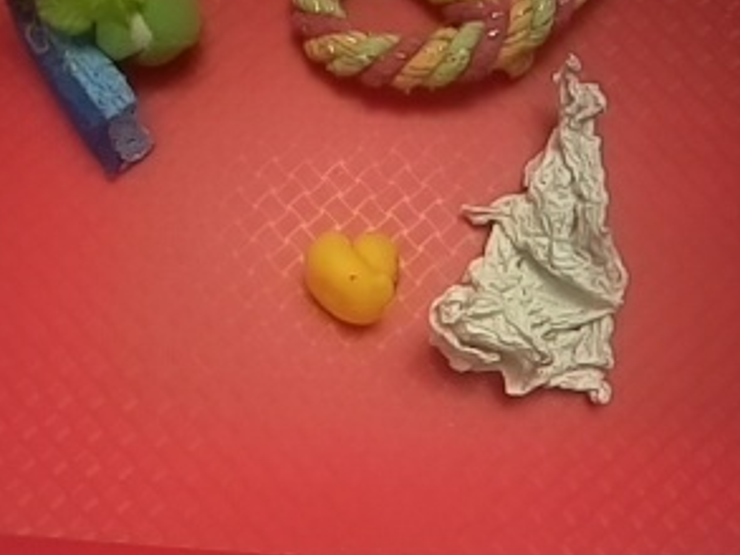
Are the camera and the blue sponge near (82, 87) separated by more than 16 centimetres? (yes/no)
Yes
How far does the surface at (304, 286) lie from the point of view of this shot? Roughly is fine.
30 centimetres
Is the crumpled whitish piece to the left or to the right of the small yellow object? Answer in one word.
Right
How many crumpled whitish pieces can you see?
Just one
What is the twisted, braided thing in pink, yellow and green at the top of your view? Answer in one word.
Rope
